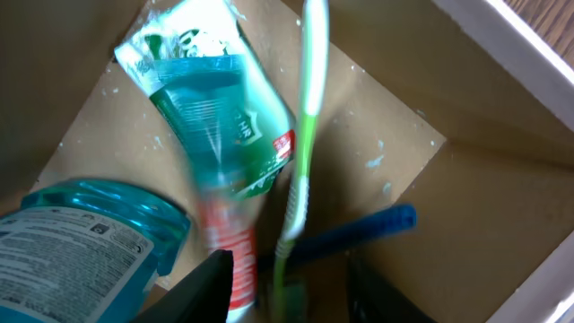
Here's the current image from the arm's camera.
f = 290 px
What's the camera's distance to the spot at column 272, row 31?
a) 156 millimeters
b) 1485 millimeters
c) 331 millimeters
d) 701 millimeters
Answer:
a)
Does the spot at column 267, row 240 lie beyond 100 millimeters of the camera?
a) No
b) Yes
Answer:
b)
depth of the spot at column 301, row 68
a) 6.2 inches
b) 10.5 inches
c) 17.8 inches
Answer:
a)
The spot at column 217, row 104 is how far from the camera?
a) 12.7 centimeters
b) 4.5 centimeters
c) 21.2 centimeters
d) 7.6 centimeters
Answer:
a)
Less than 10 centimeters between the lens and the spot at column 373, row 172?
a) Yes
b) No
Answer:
b)
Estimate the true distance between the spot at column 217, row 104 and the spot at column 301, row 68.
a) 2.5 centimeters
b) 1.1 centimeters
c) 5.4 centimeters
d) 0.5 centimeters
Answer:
c)
